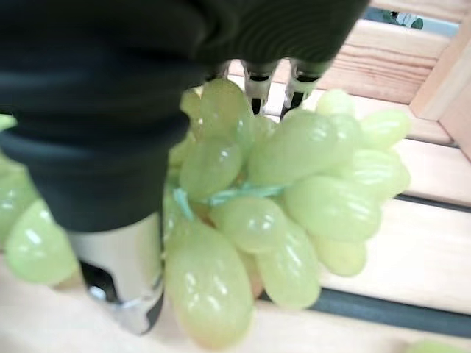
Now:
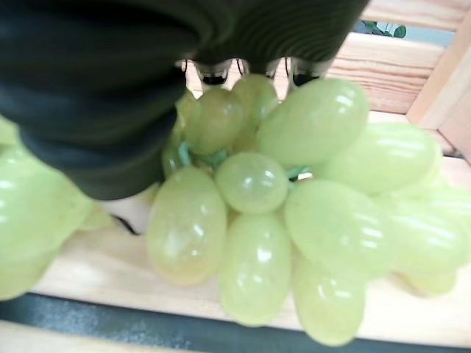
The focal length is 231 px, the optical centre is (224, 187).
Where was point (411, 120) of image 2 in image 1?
[413, 111]
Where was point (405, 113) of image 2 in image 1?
[408, 103]
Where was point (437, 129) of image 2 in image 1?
[438, 120]
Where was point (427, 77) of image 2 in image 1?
[431, 68]
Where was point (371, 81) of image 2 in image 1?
[375, 69]
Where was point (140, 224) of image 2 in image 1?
moved
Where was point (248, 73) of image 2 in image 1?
on the gripper
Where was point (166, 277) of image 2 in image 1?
moved
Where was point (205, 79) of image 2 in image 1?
on the gripper
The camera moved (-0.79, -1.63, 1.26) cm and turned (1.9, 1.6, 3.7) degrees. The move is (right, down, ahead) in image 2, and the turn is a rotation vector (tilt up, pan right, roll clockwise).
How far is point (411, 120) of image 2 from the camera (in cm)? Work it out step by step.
Same point in image 1: (413, 111)
Lens distortion: small
With the camera's turn undone = (413, 111) rotated by (-1.9, -1.6, -3.7) degrees = (396, 110)
Disparity in x = 396 - 411 = -15 px
Pixels from centre = 396 - 224 = 172 px
Depth = (focal length * move right - pixels from centre * move ahead) / disparity = (231 * (-0.79) - 172 * 1.26) / (-15) = (-182.49 - 216.72) / (-15) = -399.21 / (-15) = 26.6 cm
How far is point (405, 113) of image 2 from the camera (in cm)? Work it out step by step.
Same point in image 1: (408, 103)
Lens distortion: small
With the camera's turn undone = (408, 103) rotated by (-1.9, -1.6, -3.7) degrees = (390, 102)
Disparity in x = 390 - 405 = -15 px
Pixels from centre = 390 - 224 = 166 px
Depth = (focal length * move right - pixels from centre * move ahead) / disparity = (231 * (-0.79) - 166 * 1.26) / (-15) = (-182.49 - 209.16) / (-15) = -391.65 / (-15) = 26.1 cm
